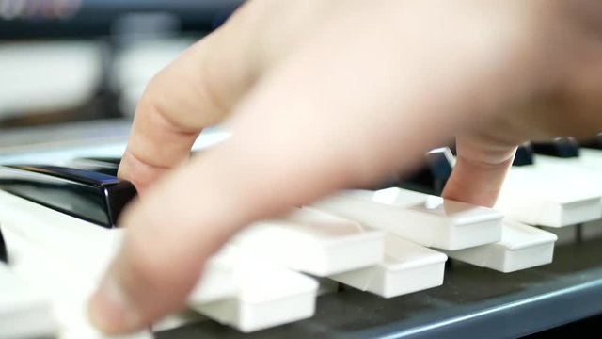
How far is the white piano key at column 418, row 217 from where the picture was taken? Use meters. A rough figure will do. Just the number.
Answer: 0.46
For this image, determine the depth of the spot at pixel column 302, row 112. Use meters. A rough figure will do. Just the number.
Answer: 0.34
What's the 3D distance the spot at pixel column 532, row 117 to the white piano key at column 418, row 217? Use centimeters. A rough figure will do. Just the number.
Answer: 10
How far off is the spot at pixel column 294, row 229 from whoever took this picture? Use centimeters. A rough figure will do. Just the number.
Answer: 43
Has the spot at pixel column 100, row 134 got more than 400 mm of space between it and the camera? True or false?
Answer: True
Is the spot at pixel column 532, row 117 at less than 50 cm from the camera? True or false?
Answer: True
